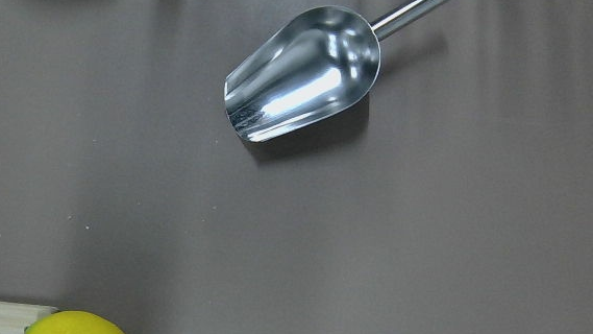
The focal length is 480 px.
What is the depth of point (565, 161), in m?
0.462
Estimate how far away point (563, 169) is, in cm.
46.1
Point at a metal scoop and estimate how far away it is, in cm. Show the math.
Location: (318, 65)
Opposite edges: (326, 6), (368, 90)
Size in the image = √((368 − 326)² + (90 − 6)²) = 94 px
Physical size ≈ 8.5 cm
Depth = focal length × physical size / size in the image = 480 × 8.5 / 94 = 43.4 cm
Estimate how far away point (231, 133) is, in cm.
45.9
